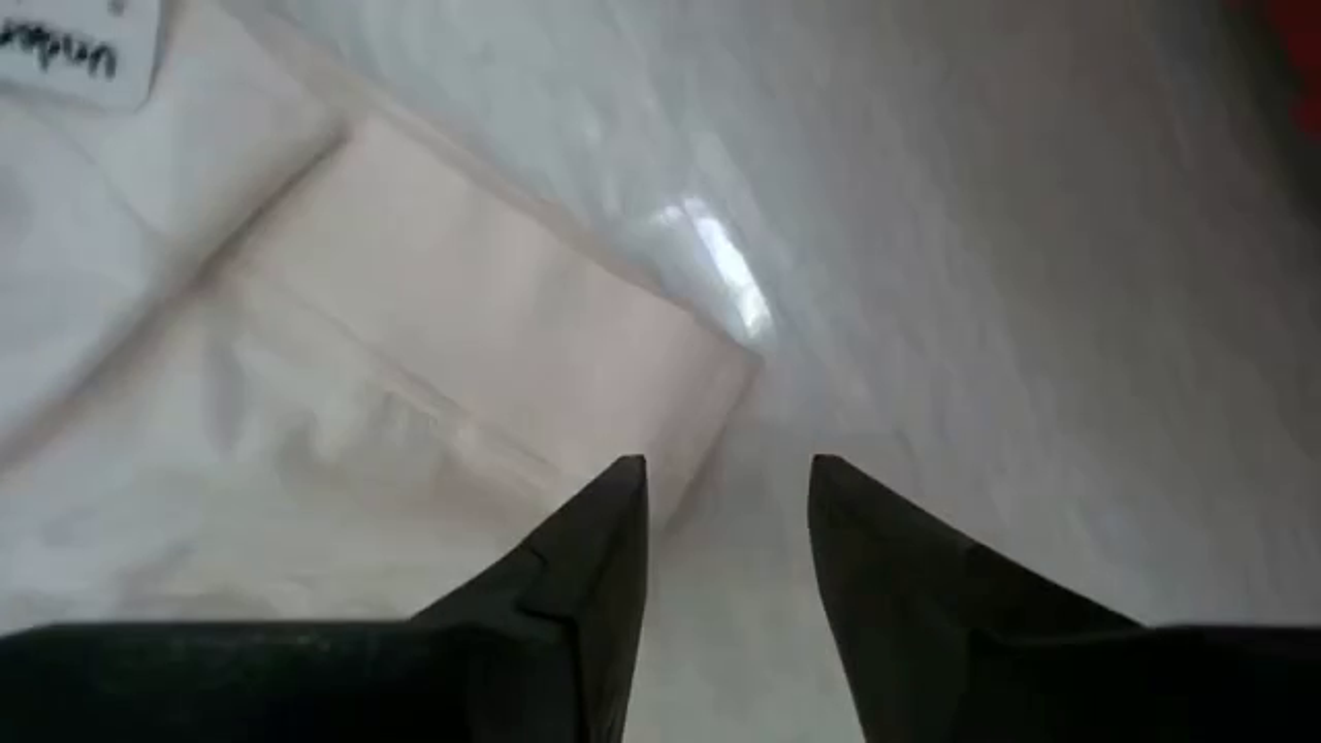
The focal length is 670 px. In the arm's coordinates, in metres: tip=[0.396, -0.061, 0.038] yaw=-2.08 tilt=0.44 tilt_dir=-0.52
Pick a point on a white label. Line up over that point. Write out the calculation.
White label: pixel (75, 42)
Spot straight below the gripper: (713, 474)
Error right in the image ≈ -0.134 m
Error up in the image ≈ 0.090 m
Image right, in the arm's axes = (cos(yaw), sin(yaw)) = (cos(-2.08), sin(-2.08)) = (-0.487, -0.873)
Image up, in the arm's axes = (-sin(yaw), cos(yaw)) = (0.873, -0.487)
Move = error right · image right + error up · image up = -0.134 · (-0.487, -0.873) + 0.090 · (0.873, -0.487) = (0.144, 0.073) m
Target = tip + move = (0.396, -0.061) + (0.144, 0.073) = (0.540, 0.012) m
Distance to move = √(0.144² + 0.073²) = 0.161 m
Lined up before moving (within 0.02 m)? 0.161 ≥ 0.02, so no
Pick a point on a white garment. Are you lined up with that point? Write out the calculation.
White garment: pixel (333, 432)
Spot straight below the gripper: (713, 474)
Error right in the image ≈ -0.076 m
Error up in the image ≈ 0.009 m
Image right, in the arm's axes = (cos(yaw), sin(yaw)) = (cos(-2.08), sin(-2.08)) = (-0.487, -0.873)
Image up, in the arm's axes = (-sin(yaw), cos(yaw)) = (0.873, -0.487)
Move = error right · image right + error up · image up = -0.076 · (-0.487, -0.873) + 0.009 · (0.873, -0.487) = (0.045, 0.062) m
Target = tip + move = (0.396, -0.061) + (0.045, 0.062) = (0.441, 0.001) m
Distance to move = √(0.045² + 0.062²) = 0.077 m
Lined up (within 0.02 m)? 0.077 ≥ 0.02, so no
